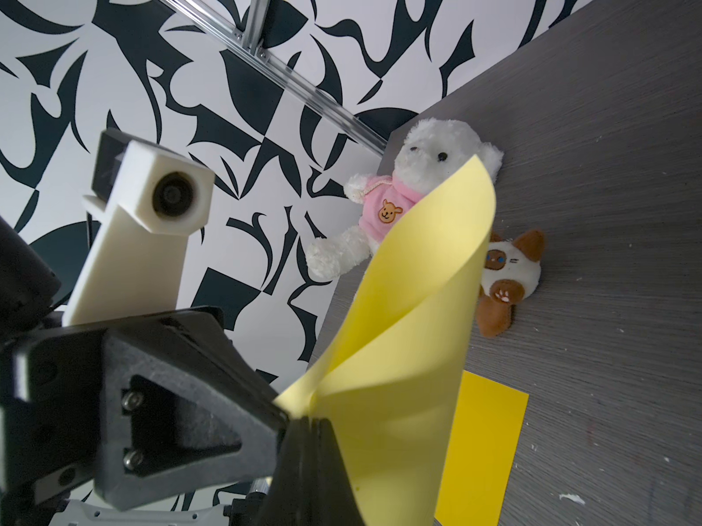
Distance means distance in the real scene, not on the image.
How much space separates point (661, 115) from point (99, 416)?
466mm

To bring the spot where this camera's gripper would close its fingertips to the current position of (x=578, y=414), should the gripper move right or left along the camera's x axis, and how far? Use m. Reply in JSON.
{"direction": "right", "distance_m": 0.193}

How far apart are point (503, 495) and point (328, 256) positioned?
1.118ft

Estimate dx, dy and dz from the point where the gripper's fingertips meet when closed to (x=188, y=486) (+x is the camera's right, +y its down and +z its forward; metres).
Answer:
(-0.046, 0.022, 0.002)

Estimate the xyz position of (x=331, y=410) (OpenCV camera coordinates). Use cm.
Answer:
(-0.7, 4.3, 9.2)

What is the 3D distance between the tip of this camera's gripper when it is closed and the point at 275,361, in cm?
67.0

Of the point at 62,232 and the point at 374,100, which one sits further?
the point at 374,100

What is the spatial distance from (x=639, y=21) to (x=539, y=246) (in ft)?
0.868

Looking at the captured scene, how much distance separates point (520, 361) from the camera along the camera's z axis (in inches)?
12.41

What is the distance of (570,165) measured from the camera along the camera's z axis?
0.357m

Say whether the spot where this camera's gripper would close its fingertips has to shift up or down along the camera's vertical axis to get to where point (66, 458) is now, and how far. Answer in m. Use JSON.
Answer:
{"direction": "down", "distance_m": 0.020}

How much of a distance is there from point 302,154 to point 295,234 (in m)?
0.196

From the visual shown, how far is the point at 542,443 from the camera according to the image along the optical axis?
27.4cm

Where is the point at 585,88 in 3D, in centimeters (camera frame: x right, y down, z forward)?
(27.0, -19.0, 38.2)

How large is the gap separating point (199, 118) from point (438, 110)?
1.736 feet

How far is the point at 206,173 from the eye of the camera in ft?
0.424

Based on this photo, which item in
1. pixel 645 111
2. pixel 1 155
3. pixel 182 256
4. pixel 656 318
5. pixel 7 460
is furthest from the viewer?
pixel 1 155

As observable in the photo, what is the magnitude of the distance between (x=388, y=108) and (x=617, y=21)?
420mm

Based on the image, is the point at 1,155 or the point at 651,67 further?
the point at 1,155

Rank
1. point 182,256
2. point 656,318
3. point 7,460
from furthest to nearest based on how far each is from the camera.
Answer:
1. point 656,318
2. point 182,256
3. point 7,460

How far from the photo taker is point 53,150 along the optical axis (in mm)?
507

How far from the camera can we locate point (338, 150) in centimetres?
80.1

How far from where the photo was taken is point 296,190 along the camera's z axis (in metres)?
0.749

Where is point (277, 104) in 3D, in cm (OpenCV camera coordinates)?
(-18.9, -37.1, 72.6)

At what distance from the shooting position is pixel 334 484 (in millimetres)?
68

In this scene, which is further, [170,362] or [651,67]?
[651,67]

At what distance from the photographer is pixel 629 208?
0.294m
